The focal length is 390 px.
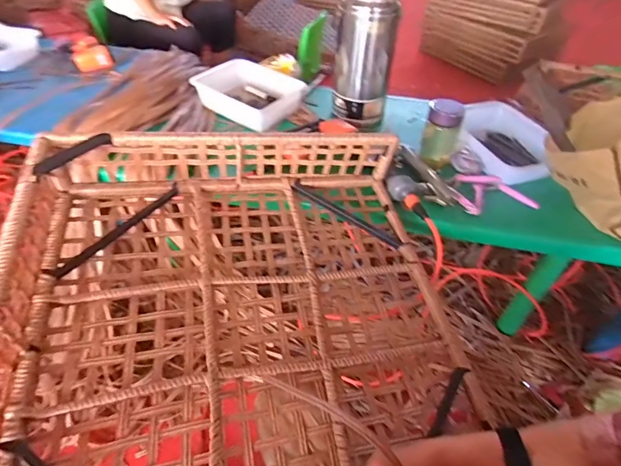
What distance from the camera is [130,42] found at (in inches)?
75.31

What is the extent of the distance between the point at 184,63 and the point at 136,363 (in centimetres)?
113.4

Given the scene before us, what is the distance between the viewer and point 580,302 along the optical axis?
1330mm

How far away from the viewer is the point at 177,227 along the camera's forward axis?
2.415 ft

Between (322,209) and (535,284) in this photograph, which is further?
(535,284)

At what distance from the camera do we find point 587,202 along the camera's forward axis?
84.2cm

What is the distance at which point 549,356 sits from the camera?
111.9 cm

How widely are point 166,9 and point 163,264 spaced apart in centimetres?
169.3

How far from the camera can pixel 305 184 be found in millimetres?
828

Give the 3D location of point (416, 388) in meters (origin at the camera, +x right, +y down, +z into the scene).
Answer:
(0.160, 0.236, 0.594)

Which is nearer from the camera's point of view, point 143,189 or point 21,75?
point 143,189

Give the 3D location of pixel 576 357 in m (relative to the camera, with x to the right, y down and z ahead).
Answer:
(0.767, 0.359, 1.124)

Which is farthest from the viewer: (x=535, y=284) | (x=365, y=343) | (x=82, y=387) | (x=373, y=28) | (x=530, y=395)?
(x=535, y=284)

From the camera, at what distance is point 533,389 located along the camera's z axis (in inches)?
42.55

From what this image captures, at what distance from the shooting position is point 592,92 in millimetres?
1456

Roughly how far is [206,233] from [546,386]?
1.011 meters

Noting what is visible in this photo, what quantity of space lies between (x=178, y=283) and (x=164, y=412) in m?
0.192

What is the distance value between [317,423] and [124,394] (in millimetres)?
259

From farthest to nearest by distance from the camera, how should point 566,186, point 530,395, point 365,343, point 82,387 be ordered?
point 530,395 → point 566,186 → point 365,343 → point 82,387

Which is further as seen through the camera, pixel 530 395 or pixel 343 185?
pixel 530 395

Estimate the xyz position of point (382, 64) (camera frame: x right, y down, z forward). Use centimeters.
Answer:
(19.9, -46.5, 107.2)

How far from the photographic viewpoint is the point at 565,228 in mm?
897

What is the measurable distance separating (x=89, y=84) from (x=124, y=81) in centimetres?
14.8
